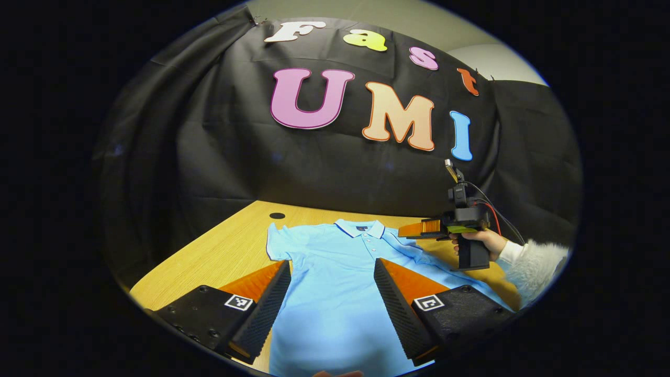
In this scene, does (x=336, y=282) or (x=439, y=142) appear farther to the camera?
(x=439, y=142)

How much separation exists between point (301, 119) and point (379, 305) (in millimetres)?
640

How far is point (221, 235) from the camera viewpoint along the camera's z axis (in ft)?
1.07

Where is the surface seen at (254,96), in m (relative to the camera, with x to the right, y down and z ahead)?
(-0.325, -0.440, 0.506)

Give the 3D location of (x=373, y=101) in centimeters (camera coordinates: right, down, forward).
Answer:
(15.1, -40.5, 55.4)

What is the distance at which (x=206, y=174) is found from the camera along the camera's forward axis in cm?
53.1

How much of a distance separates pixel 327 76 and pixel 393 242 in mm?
714

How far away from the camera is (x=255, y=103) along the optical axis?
516 millimetres

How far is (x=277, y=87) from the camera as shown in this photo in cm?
51.1

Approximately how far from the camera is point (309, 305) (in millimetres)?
188

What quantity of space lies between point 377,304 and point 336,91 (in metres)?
0.72

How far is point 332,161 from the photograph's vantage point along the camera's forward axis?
0.60 metres

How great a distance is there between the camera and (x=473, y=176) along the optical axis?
2.010 ft

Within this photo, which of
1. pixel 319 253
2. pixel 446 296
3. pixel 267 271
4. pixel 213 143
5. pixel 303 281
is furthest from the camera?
pixel 213 143

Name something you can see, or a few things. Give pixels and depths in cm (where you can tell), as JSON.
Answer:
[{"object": "fluffy white sleeve", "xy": [534, 264]}, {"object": "light blue polo shirt", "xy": [335, 272], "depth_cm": 27.9}, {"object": "wooden table", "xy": [225, 246], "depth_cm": 29.0}]

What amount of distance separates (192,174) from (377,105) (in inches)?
32.36

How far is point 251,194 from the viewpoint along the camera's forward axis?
1.997ft

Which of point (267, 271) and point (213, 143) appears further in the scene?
point (213, 143)
